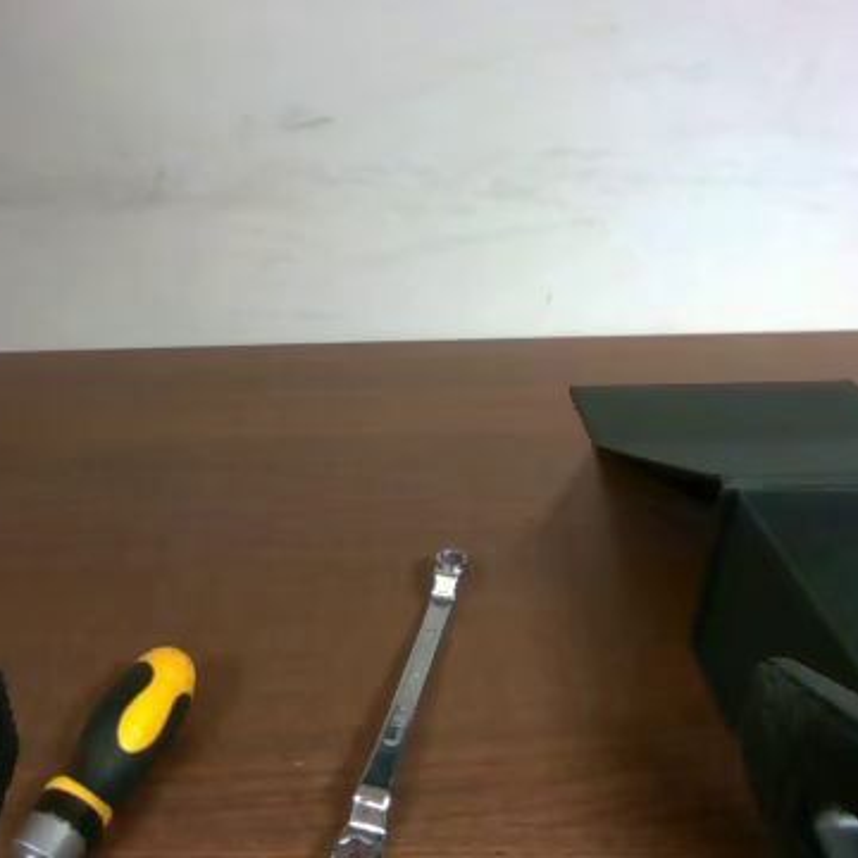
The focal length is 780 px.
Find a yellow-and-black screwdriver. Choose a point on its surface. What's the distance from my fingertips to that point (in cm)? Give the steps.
Where the fingertips would meet: at (375, 704), depth ≈ 9.5 cm
Yellow-and-black screwdriver: at (139, 713), depth ≈ 27.4 cm
Forward = object depth − fingertip depth = 27.4 − 9.5 = 17.9 cm
Right of the fingertips ≈ -8.6 cm
Down from the fingertips ≈ 6.7 cm
Distance = √(forward² + right² + down²) = √(17.9² + (-8.6)² + 6.7²) = 21.0 cm
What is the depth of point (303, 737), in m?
0.298
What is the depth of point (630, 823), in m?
0.264
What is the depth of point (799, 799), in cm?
8.4
